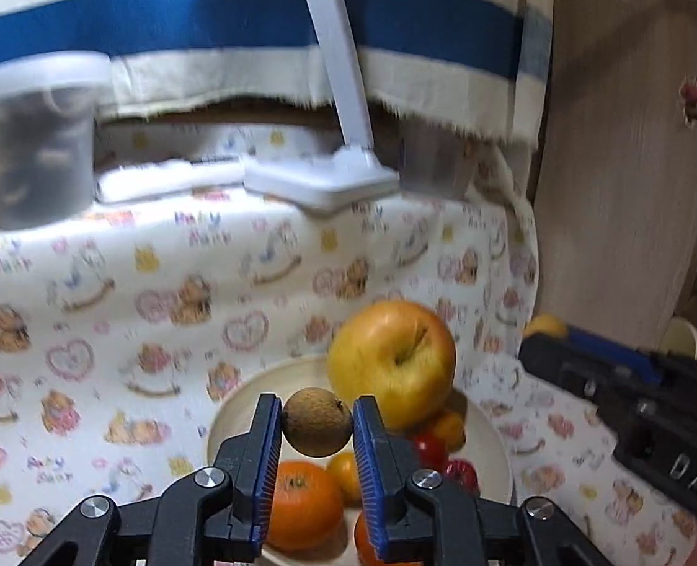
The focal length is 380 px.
[request] From the viewpoint of this shot, is the big yellow-red apple @ (392, 362) under 60 cm away? Return a boolean.
[reply] True
[request] How far is it from the big yellow-red apple @ (392, 362) over to the cream plate @ (495, 455)?
[reply] About 9.9 cm
[request] What's the z-distance of the cream plate @ (495, 455) from the camera?
[reply] About 22.8 cm
[request] Compare the depth of the small brown round fruit @ (318, 421) and the white desk lamp @ (324, 181). Which is farther?
[reply] The white desk lamp
